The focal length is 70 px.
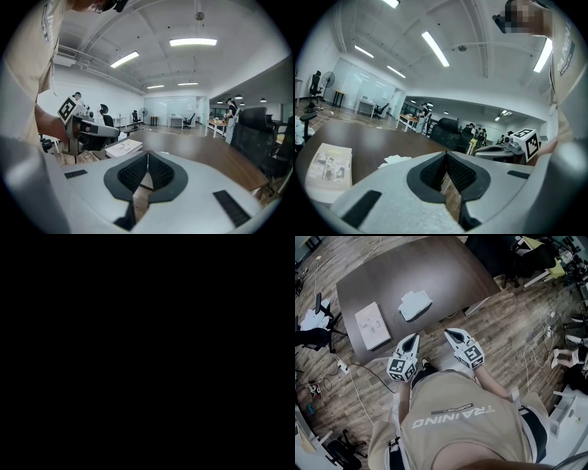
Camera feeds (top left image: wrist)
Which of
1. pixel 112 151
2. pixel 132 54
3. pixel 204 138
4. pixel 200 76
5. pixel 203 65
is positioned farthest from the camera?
pixel 200 76

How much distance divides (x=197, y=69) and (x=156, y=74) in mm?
2624

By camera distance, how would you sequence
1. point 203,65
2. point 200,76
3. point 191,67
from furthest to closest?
point 200,76 → point 191,67 → point 203,65

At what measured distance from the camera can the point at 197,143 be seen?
613 mm

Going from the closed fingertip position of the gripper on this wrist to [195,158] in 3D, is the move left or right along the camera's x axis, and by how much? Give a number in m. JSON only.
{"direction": "right", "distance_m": 0.339}

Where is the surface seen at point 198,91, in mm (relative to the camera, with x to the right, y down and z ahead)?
(3661, -1871, 4249)

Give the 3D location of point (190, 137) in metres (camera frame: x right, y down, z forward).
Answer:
(0.538, 0.256, 0.794)

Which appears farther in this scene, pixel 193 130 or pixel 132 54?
pixel 193 130

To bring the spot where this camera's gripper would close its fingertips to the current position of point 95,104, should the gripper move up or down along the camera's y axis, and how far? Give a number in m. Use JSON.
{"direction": "up", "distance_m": 0.671}

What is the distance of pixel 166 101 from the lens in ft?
17.581

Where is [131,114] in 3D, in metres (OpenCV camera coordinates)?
(-1.260, -0.193, 5.068)

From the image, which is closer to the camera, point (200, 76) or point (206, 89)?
point (200, 76)

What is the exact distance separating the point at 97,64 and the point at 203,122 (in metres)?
7.709

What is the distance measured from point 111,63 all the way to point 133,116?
3.587 m

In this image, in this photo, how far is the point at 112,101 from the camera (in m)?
3.605

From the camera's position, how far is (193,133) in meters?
3.101

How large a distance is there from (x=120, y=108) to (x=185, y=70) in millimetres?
4741

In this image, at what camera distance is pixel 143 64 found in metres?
3.240

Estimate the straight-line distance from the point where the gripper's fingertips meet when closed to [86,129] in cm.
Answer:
15.5

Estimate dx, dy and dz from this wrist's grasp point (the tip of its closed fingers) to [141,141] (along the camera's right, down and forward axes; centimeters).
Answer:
(-6.2, 20.3, 62.0)

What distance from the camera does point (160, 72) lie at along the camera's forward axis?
4.042 meters

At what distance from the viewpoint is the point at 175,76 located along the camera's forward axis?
3.949 m

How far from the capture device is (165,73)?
4182 millimetres

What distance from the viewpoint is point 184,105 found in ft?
15.581

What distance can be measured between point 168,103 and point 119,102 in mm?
3601

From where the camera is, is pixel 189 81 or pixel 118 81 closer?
pixel 118 81

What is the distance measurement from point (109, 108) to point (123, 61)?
247.9 cm
